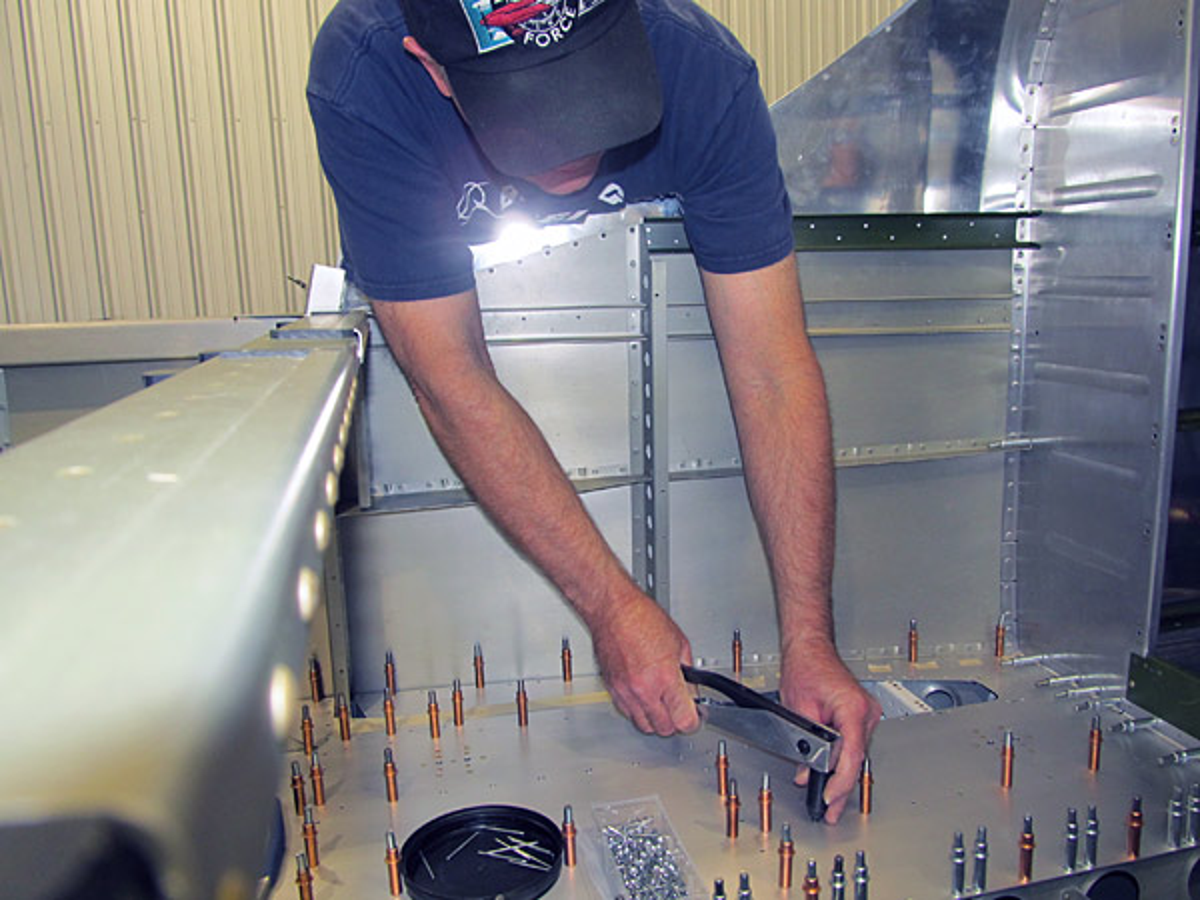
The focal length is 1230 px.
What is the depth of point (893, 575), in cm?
146.5
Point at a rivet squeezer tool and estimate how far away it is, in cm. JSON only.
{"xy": [769, 731], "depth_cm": 98.0}
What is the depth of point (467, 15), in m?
0.801
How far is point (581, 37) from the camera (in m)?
0.807
